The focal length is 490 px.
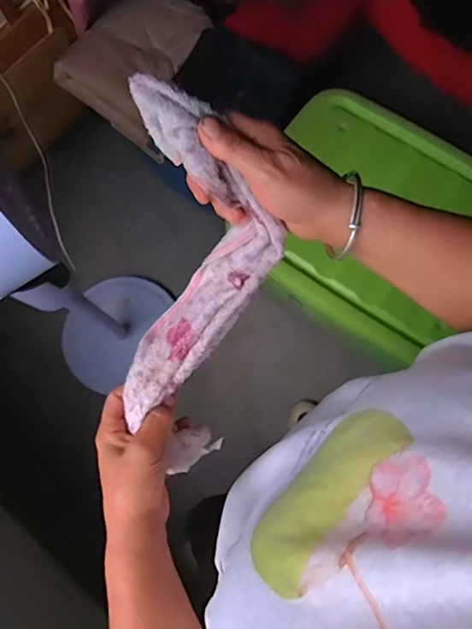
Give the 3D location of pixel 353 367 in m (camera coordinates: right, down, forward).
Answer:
(0.304, 0.136, 1.278)

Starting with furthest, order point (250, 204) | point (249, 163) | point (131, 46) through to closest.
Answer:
point (131, 46)
point (250, 204)
point (249, 163)

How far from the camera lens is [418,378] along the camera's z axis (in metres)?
0.302

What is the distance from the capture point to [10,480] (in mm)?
1231

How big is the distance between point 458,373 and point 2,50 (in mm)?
1137

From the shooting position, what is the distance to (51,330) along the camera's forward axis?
1357 millimetres

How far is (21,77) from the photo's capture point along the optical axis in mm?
1107

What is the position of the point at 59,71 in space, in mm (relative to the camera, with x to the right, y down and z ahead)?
(-386, -532, 1080)

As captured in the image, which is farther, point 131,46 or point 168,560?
point 131,46

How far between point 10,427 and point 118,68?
0.901m

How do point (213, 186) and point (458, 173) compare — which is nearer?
point (213, 186)

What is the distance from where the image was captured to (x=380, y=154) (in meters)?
1.100

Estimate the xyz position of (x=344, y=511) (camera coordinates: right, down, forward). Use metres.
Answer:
(0.055, 0.101, 0.252)

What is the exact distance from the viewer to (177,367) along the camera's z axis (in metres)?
0.411

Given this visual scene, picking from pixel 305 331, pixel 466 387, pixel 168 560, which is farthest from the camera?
pixel 305 331

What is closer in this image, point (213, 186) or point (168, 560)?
point (213, 186)

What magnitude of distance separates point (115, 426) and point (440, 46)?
3.787 ft

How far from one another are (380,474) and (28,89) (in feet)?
3.937

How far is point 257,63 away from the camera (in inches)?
41.04

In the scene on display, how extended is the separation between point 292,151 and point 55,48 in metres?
0.996

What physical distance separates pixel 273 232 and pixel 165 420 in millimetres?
180

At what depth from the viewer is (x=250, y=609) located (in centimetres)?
25.7

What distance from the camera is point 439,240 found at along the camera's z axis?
34.8 cm
